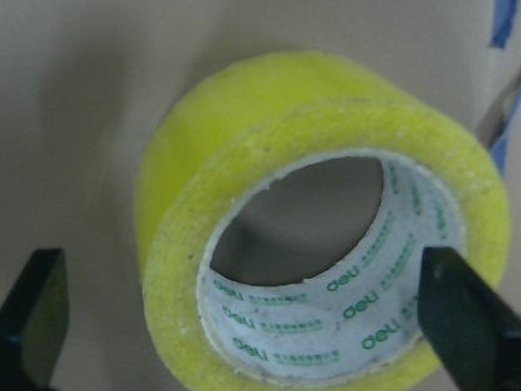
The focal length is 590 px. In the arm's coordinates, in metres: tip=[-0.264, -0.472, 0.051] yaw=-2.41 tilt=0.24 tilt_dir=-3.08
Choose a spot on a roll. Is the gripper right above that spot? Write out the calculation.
Roll: at (317, 348)
Where the gripper would land: (208, 181)
Offset right in the picture ≈ 0.031 m
Offset up in the picture ≈ -0.052 m
Picture right, in the arm's axes = (cos(yaw), sin(yaw)) = (cos(-2.41), sin(-2.41)) = (-0.744, -0.668)
Picture up, in the arm's axes = (-sin(yaw), cos(yaw)) = (0.668, -0.744)
Move = offset right · picture right + offset up · picture up = 0.031 · (-0.744, -0.668) + (-0.052) · (0.668, -0.744) = (-0.058, 0.018) m
Target = tip + move = (-0.264, -0.472) + (-0.058, 0.018) = (-0.322, -0.454) m
Distance to move = √((-0.058)² + 0.018²) = 0.061 m
Lined up (within 0.02 m)? 0.061 ≥ 0.02, so no
